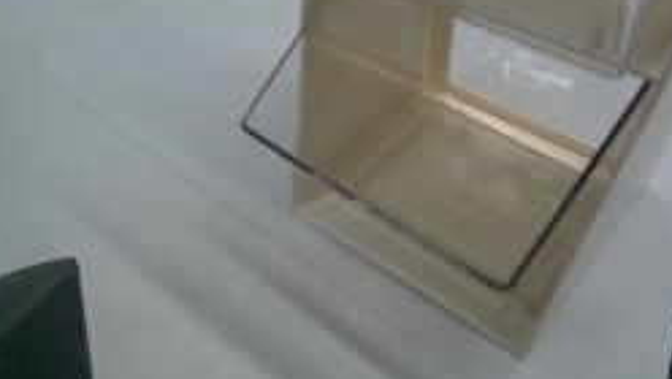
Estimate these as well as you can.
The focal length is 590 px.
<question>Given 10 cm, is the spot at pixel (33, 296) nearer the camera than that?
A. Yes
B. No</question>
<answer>A. Yes</answer>
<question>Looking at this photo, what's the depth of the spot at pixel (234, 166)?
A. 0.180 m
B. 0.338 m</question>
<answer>B. 0.338 m</answer>
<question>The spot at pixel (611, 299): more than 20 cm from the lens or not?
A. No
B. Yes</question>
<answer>B. Yes</answer>
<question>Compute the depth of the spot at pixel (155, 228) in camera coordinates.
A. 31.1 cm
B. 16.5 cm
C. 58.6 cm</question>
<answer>A. 31.1 cm</answer>
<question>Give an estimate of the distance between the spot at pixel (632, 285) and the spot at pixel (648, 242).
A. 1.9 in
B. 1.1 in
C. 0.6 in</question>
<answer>B. 1.1 in</answer>
